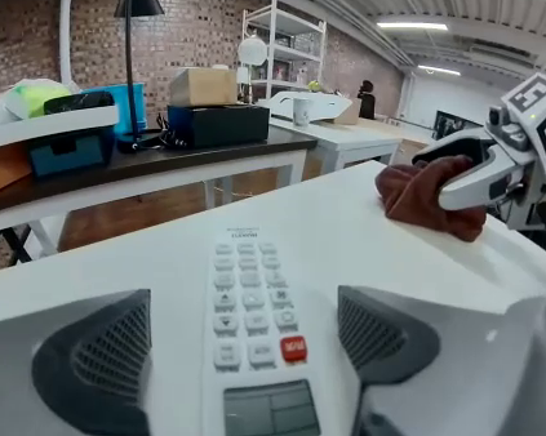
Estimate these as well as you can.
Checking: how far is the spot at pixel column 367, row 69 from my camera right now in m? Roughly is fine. 3.7m
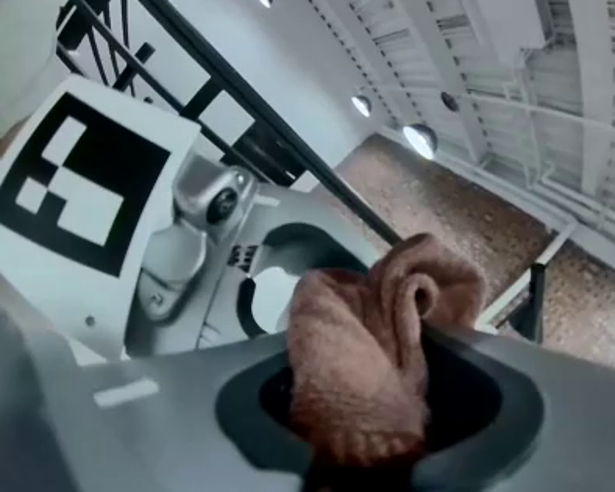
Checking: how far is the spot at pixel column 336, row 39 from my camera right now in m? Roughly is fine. 4.2m
